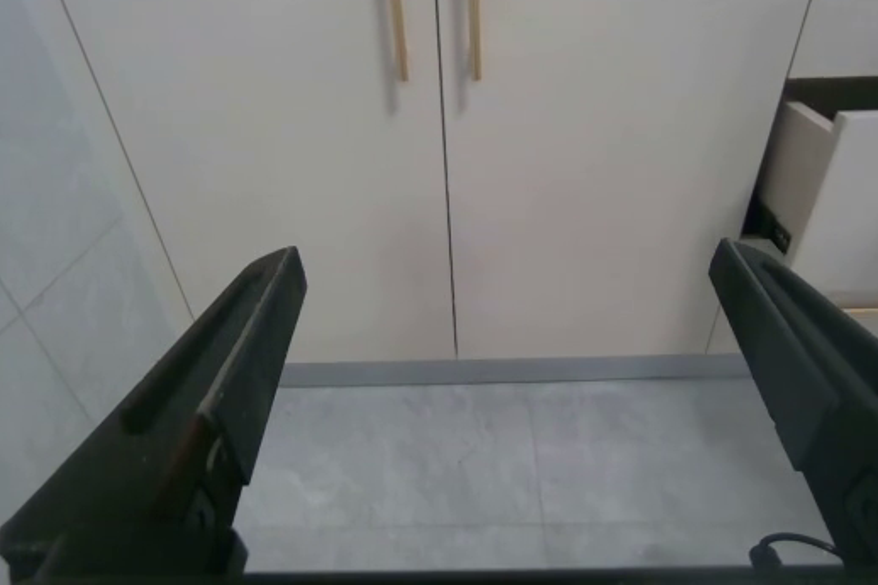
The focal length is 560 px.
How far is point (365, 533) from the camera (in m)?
0.815
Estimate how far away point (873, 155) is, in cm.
61.9
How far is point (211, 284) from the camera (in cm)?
82.4
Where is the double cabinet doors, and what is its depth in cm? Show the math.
Location: (436, 161)
Opposite edges: (134, 167), (756, 167)
Size in pixels = 756 - 134 = 622 px
Real size: about 80.5 cm
Distance from the camera = focal length * real size / size in pixels = 560 * 80.5 / 622 = 72.5 cm
